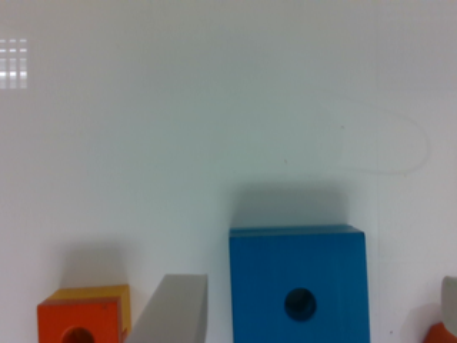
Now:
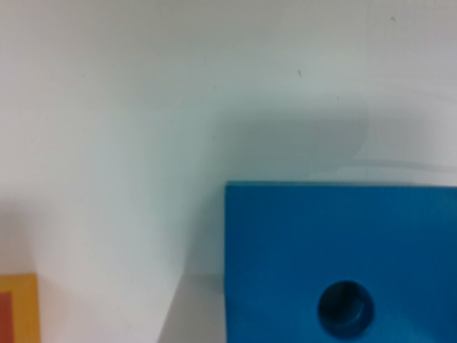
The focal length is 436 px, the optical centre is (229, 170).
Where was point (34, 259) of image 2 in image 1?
[127, 276]
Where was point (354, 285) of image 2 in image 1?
[307, 289]
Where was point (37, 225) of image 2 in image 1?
[129, 256]
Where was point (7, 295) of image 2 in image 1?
[118, 298]
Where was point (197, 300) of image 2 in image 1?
[220, 299]
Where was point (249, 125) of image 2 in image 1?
[248, 196]
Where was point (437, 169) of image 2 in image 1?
[362, 219]
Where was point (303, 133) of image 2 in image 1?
[280, 200]
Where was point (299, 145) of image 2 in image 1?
[278, 207]
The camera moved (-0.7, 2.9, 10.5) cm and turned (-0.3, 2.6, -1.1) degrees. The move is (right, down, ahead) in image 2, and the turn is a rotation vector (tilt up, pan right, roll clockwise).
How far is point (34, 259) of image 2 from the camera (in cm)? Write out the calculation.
Same point in image 1: (127, 276)
Lens distortion: small
With the camera's turn undone = (127, 276) rotated by (0.3, -2.6, 1.1) degrees = (104, 273)
Shift in x = 104 − 34 = 70 px
Pixels from centre = 104 − 229 = -125 px
Depth = (focal length × move right − pixels from centre × move ahead) ÷ shift = (436 × (-0.7) − (-125) × 10.5) ÷ 70 = (-305.2 − (-1312.5)) ÷ 70 = 1007.3 ÷ 70 = 14.4 cm
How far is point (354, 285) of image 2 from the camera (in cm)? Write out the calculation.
Same point in image 1: (307, 289)
Lens distortion: small
With the camera's turn undone = (307, 289) rotated by (0.3, -2.6, 1.1) degrees = (284, 287)
Shift in x = 284 − 354 = -70 px
Pixels from centre = 284 − 229 = 55 px
Depth = (focal length × move right − pixels from centre × move ahead) ÷ shift = (436 × (-0.7) − 55 × 10.5) ÷ (-70) = (-305.2 − 577.5) ÷ (-70) = -882.7 ÷ (-70) = 12.6 cm
